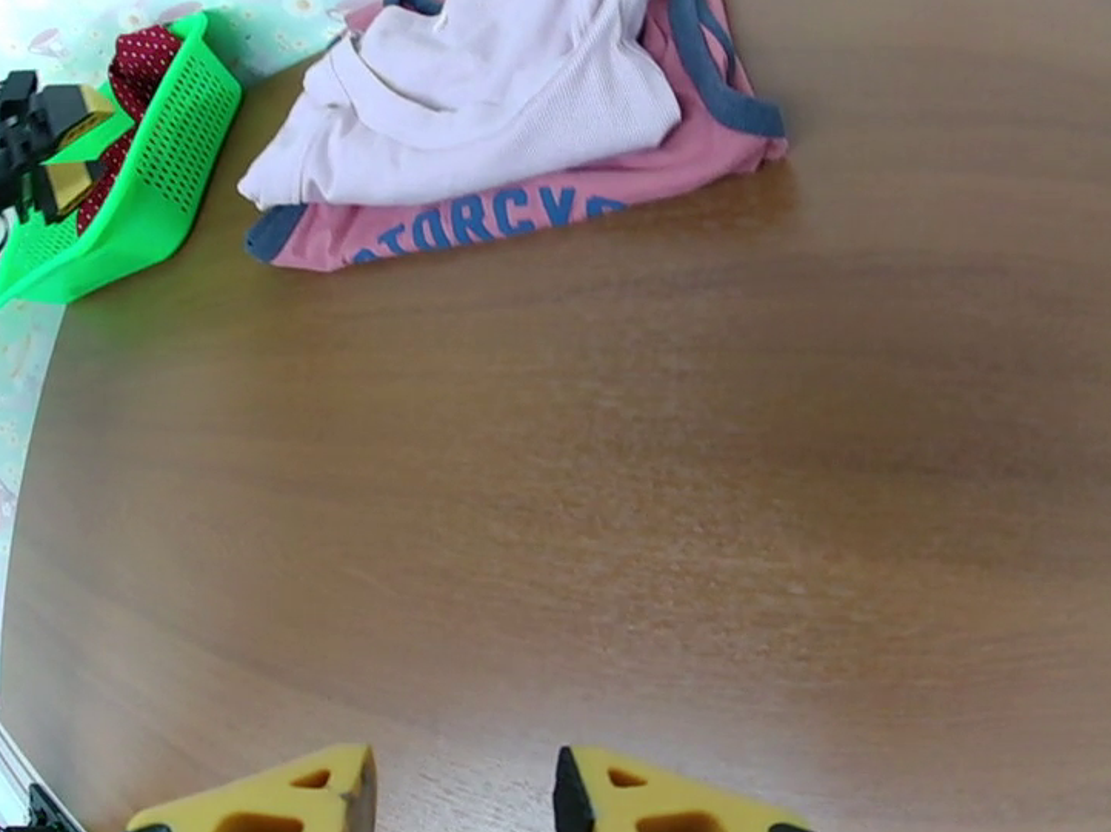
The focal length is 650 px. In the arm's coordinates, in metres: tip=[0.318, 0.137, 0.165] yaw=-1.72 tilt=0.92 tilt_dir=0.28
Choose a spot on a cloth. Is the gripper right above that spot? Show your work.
Cloth: at (528, 77)
Spot straight below the gripper: (691, 685)
Offset right in the image ≈ -0.026 m
Offset up in the image ≈ 0.251 m
Image right, in the arm's axes = (cos(yaw), sin(yaw)) = (cos(-1.72), sin(-1.72)) = (-0.149, -0.989)
Image up, in the arm's axes = (-sin(yaw), cos(yaw)) = (0.989, -0.149)
Move = offset right × image right + offset up × image up = -0.026 × (-0.149, -0.989) + 0.251 × (0.989, -0.149) = (0.252, -0.012) m
New position = tip + move = (0.318, 0.137) + (0.252, -0.012) = (0.570, 0.125) m
Distance to move = √(0.252² + (-0.012)²) = 0.252 m
Lined up (within 0.02 m)? 0.252 ≥ 0.02, so no
